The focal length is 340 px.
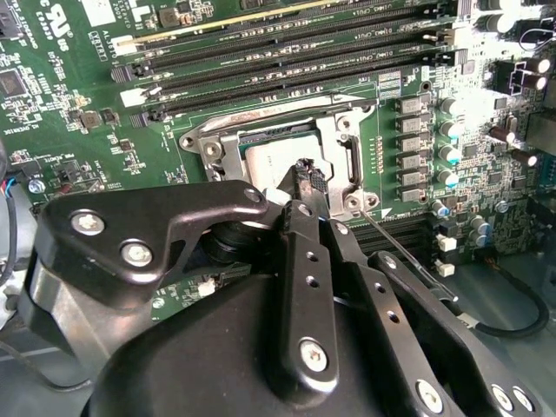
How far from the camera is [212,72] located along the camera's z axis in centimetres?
16.3

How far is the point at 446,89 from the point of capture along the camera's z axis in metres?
0.176

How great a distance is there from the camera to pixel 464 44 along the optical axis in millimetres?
167

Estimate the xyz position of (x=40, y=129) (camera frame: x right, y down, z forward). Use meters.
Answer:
(-0.120, -0.039, 0.172)

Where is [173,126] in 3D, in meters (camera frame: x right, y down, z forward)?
(-0.053, -0.041, 0.176)

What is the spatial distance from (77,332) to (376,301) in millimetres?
68

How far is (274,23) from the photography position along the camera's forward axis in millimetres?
156

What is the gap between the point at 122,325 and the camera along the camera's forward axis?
0.227 feet

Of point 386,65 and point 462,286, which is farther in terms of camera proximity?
point 462,286

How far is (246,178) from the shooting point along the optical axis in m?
0.185

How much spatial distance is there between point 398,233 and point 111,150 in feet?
0.568

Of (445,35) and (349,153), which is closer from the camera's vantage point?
(445,35)

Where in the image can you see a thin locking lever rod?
(399, 243)

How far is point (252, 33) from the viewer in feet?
0.513

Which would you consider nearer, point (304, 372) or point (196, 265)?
point (304, 372)

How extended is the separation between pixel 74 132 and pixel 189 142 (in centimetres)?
5.8

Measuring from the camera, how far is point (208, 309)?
74 mm

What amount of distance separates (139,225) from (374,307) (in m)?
0.060
